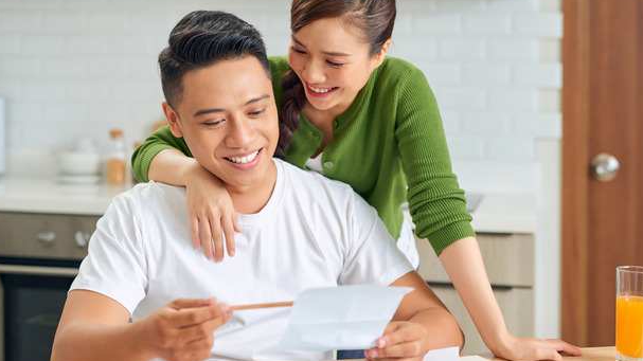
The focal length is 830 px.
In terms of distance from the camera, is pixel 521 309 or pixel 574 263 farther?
pixel 574 263

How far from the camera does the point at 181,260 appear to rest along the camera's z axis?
1.46 m

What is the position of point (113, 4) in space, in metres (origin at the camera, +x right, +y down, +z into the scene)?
(-0.81, -0.68, 3.21)

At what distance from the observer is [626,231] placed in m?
3.02

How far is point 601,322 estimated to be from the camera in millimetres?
3036

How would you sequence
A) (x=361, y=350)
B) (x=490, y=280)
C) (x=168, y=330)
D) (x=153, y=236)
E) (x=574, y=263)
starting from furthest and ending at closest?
(x=574, y=263) > (x=490, y=280) > (x=361, y=350) > (x=153, y=236) > (x=168, y=330)

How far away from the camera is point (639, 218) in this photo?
118 inches

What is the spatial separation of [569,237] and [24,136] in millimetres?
2148

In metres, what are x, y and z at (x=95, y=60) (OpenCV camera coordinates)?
(-0.89, -0.47, 3.25)

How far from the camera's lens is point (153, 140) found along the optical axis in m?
1.78

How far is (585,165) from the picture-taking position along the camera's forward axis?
9.93 feet

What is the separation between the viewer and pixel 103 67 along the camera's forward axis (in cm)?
324

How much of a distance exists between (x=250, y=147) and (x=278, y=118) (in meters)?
0.24

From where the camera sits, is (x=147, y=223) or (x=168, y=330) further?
(x=147, y=223)

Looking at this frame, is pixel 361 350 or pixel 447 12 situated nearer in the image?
pixel 361 350

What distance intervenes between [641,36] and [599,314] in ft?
3.33

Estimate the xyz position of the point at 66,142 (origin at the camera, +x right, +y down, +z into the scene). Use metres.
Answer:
(-1.02, -0.15, 3.31)

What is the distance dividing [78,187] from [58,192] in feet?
0.57

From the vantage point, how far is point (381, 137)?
1754 millimetres

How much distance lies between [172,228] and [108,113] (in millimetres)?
1898

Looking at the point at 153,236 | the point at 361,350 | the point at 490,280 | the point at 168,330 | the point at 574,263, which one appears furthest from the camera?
the point at 574,263

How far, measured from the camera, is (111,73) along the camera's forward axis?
10.6 feet

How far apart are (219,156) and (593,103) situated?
1.95 metres
